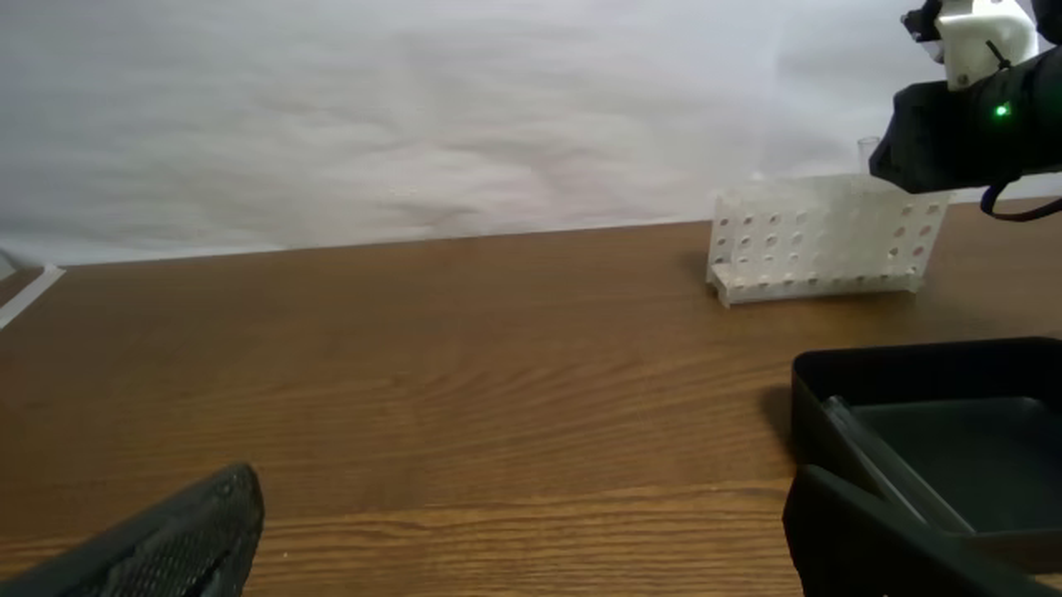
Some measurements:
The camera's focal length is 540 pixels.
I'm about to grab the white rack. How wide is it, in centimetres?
10.2 cm
